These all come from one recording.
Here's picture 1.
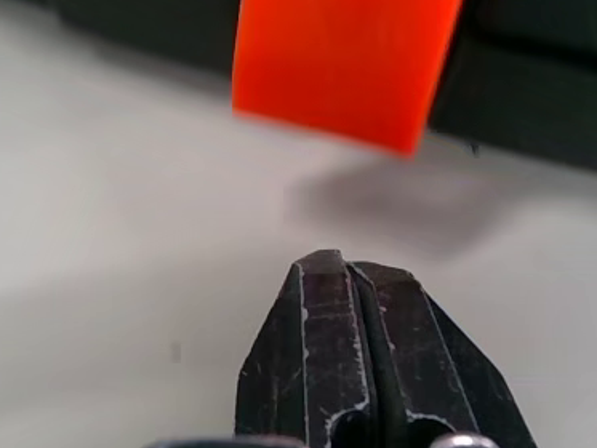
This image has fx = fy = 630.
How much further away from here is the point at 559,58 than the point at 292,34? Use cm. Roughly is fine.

About 3 cm.

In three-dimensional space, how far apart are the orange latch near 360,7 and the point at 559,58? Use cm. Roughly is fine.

About 5 cm.

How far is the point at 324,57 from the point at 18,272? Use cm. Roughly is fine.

About 7 cm.

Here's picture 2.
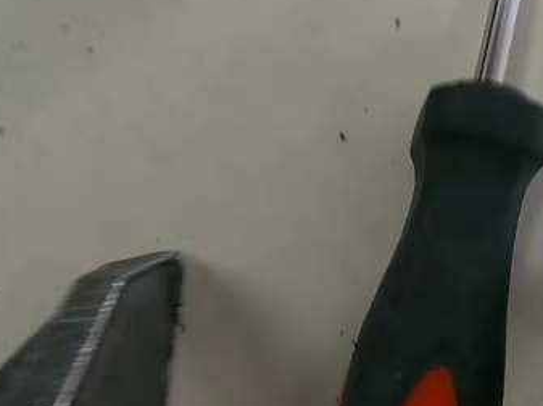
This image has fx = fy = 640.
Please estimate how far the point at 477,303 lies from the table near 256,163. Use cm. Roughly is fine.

About 5 cm.

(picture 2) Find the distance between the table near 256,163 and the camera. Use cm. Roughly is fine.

About 12 cm.

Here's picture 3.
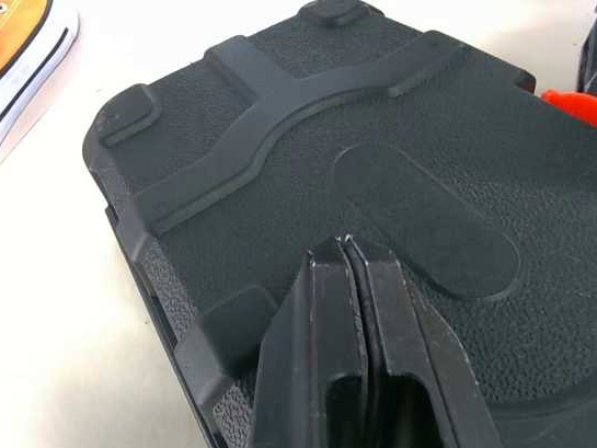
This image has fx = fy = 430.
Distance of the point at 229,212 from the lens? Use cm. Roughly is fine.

About 12 cm.

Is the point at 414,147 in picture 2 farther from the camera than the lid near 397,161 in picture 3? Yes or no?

No.

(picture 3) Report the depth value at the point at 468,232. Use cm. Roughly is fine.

About 11 cm.

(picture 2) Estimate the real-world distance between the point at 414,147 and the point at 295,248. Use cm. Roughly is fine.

About 3 cm.

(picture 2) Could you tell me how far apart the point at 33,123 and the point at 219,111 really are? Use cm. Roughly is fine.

About 4 cm.

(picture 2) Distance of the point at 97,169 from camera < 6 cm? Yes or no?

No.

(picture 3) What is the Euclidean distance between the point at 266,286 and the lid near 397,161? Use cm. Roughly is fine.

About 5 cm.

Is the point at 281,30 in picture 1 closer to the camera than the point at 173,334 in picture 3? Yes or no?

Yes.

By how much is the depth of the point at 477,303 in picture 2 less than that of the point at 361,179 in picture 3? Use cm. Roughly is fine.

3 cm.

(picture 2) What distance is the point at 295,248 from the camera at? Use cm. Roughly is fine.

About 11 cm.

